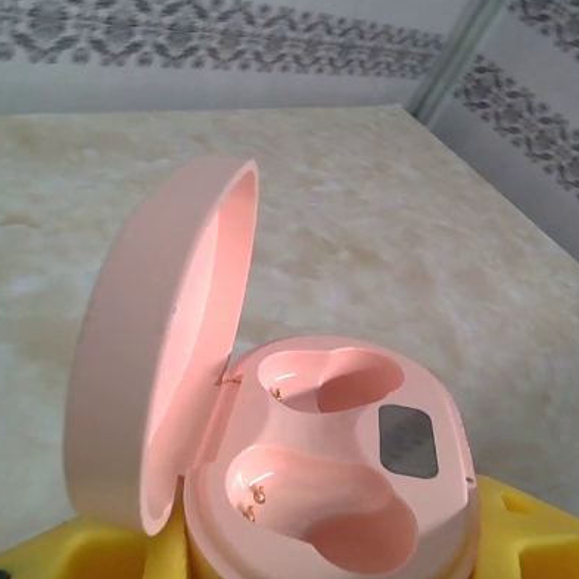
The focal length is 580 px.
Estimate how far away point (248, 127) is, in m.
0.589
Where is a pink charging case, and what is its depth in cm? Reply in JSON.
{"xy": [311, 455], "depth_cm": 8.2}
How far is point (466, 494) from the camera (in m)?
0.078
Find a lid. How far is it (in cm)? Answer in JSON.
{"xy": [164, 308], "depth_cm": 5.6}
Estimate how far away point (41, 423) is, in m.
0.287
